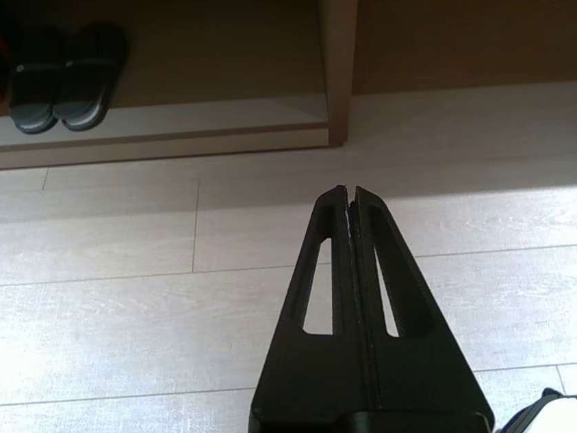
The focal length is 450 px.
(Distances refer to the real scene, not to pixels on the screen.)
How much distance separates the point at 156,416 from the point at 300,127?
54.2 cm

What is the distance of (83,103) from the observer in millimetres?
849

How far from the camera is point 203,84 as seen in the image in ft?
2.94

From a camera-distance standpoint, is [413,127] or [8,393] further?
[413,127]

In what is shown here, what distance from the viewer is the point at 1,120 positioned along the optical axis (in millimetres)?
877

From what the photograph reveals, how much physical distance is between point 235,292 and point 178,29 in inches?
23.56

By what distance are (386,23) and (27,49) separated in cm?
78.0

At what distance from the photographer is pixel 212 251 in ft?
2.61

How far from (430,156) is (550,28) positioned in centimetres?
48.7

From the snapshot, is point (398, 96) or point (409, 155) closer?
point (409, 155)

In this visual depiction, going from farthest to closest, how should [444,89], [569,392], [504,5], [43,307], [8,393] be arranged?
[504,5] → [444,89] → [43,307] → [8,393] → [569,392]

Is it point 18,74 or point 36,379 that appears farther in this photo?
point 18,74

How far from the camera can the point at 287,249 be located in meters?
0.79

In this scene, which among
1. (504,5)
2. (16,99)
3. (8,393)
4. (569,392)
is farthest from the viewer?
(504,5)

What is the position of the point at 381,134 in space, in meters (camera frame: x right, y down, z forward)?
(0.191, -0.167, 0.898)

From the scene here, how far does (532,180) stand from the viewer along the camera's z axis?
0.82m

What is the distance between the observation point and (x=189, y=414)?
26.06 inches

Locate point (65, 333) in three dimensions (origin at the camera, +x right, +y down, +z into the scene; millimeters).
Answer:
(-364, 192, 740)

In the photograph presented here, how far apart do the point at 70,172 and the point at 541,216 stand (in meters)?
0.91

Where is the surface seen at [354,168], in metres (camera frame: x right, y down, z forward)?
(0.131, -0.095, 0.861)

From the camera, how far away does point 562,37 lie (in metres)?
0.99

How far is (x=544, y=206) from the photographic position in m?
0.79

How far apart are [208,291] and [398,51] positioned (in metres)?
0.68
